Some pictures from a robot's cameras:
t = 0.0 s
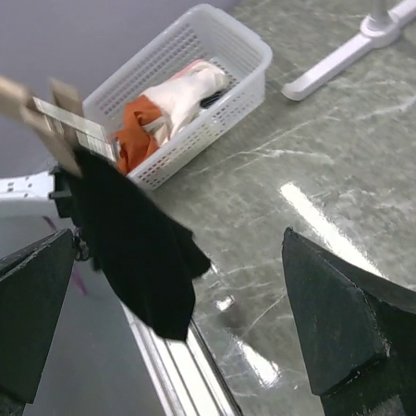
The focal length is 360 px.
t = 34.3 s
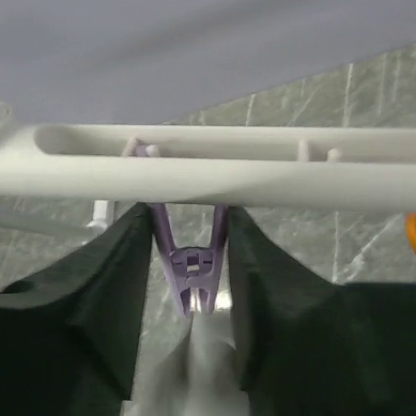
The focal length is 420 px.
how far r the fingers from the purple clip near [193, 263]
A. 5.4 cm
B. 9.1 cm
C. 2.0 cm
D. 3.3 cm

C.

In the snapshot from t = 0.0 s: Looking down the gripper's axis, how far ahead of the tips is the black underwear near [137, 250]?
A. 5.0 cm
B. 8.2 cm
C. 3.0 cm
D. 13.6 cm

A.

